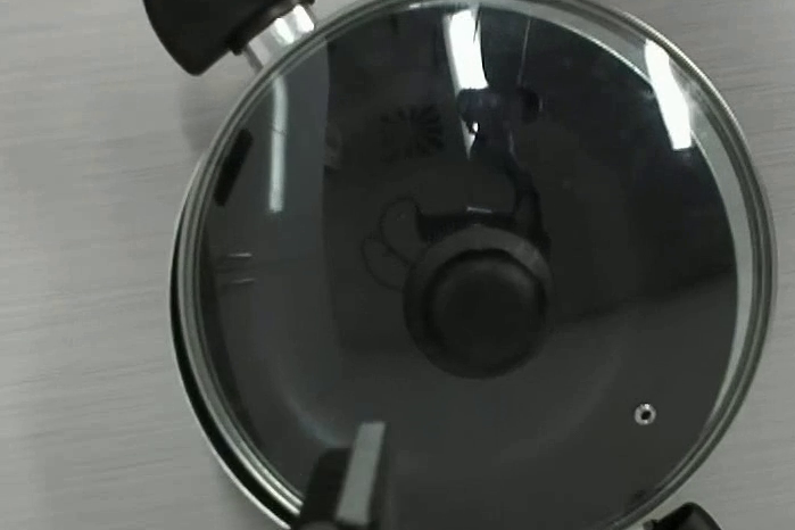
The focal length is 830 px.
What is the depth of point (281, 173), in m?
0.340
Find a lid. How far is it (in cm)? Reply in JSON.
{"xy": [477, 235], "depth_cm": 30.7}
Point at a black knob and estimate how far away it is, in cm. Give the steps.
Pixel: (477, 290)
Edges: (468, 377), (484, 226)
Size in the image = √((484 - 468)² + (377 - 226)²) = 152 px
Actual size ≈ 5.6 cm
Depth = focal length × actual size / size in the image = 830 × 5.6 / 152 = 30.6 cm
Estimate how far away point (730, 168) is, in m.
0.343
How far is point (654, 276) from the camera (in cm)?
35.8
